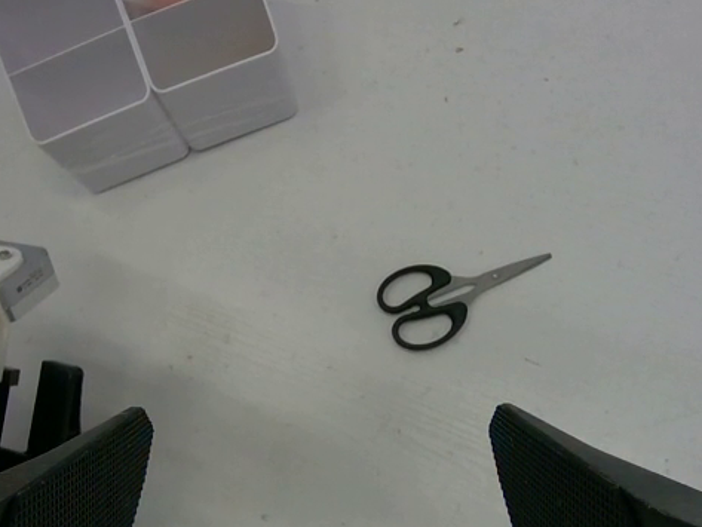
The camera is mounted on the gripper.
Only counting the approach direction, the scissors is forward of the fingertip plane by 18.8 cm.
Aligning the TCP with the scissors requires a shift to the right.
